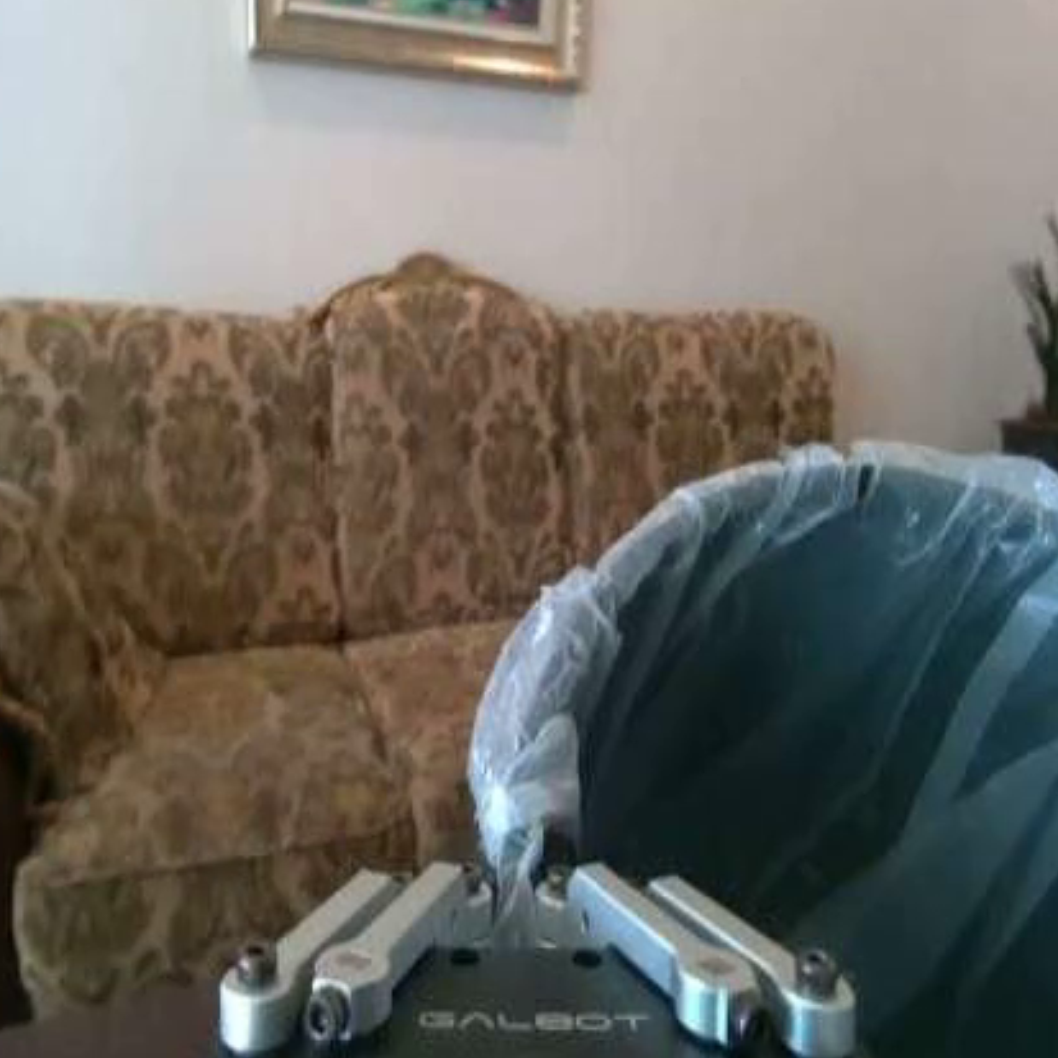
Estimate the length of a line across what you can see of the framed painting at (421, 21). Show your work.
Actual span ≈ 79.9 cm
Edge pixels: (252, 21), (582, 21)
Apparent span = 582 − 252 = 330 px
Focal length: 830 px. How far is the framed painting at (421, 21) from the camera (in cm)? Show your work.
Depth = focal length × actual span / apparent span = 830 × 79.9 / 330 = 201.0 cm
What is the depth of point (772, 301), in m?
2.363
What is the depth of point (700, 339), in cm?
198.8
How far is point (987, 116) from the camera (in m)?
2.511
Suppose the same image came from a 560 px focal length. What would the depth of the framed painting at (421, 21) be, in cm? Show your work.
Depth = focal length × actual span / apparent span = 560 × 79.9 / 330 = 135.6 cm
